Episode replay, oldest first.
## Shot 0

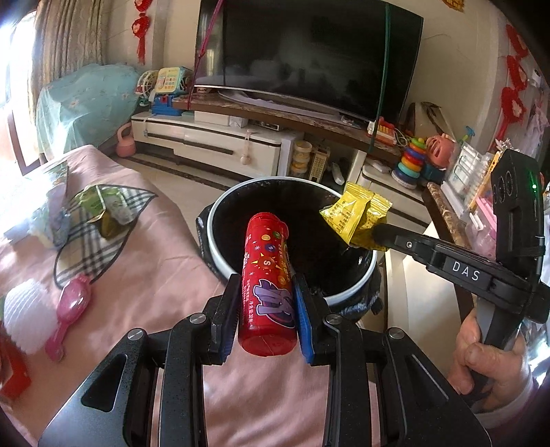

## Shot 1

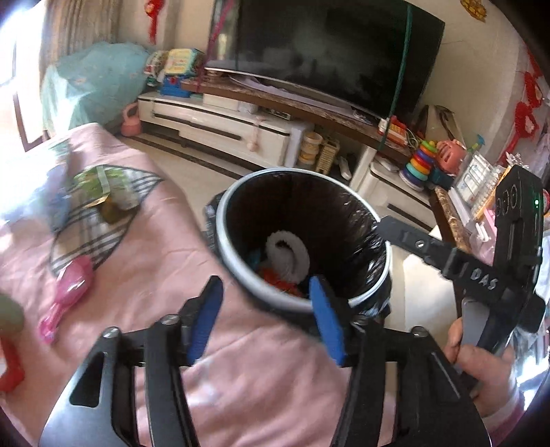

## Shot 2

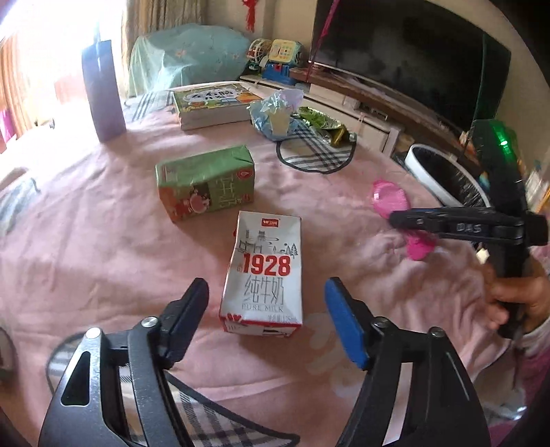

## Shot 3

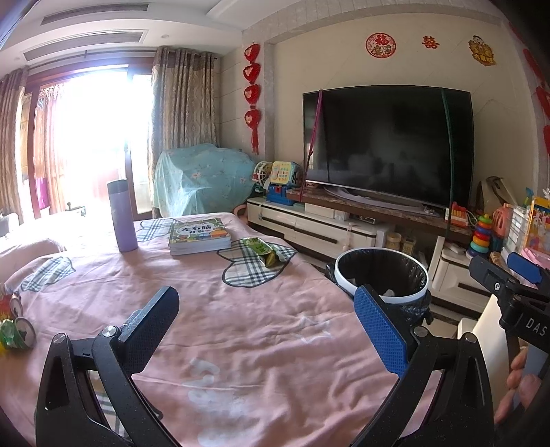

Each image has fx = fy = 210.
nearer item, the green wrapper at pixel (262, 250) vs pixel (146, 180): the green wrapper at pixel (262, 250)
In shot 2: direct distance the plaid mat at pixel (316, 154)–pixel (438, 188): 7.5 inches
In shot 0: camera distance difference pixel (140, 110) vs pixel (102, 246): 40.5 inches
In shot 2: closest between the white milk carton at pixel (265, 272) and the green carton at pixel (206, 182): the white milk carton
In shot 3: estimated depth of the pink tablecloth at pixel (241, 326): 11.0 inches
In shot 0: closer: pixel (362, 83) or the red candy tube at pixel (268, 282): the red candy tube at pixel (268, 282)
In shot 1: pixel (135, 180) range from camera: 9.9 inches
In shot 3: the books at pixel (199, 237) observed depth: 20.7 inches
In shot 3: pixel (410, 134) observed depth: 37.0 inches
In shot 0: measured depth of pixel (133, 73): 42.7 inches
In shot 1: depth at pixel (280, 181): 11.5 inches
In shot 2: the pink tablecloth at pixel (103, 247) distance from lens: 6.2 inches
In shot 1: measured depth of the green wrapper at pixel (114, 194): 7.7 inches
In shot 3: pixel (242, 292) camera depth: 14.1 inches
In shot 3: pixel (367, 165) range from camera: 48.3 inches
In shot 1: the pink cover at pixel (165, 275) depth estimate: 7.0 inches
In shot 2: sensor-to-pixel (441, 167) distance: 13.0 inches
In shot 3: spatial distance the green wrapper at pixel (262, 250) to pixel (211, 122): 101.0 inches
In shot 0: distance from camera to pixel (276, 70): 35.8 inches
